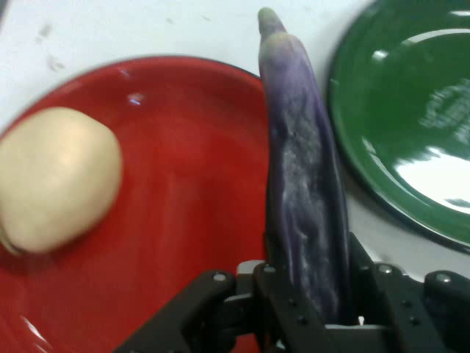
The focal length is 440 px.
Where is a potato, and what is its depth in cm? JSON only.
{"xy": [56, 176], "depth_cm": 25.6}
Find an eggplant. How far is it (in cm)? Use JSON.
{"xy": [304, 184], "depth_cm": 16.5}
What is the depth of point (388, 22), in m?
0.336
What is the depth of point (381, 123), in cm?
31.9
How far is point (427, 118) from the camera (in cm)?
32.0
